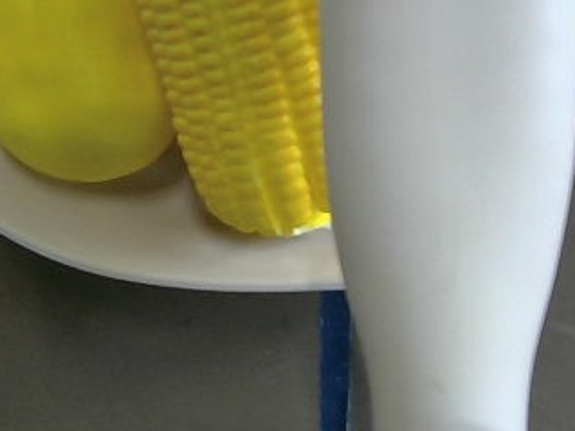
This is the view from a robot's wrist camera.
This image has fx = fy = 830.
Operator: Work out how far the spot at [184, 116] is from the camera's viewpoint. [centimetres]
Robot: 21
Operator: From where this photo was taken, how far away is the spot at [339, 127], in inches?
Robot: 4
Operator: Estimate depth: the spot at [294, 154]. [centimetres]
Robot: 20
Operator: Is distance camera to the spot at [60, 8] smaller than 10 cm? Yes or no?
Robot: No
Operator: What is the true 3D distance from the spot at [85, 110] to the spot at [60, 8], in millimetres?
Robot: 26
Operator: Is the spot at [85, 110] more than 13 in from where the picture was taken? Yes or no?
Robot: No
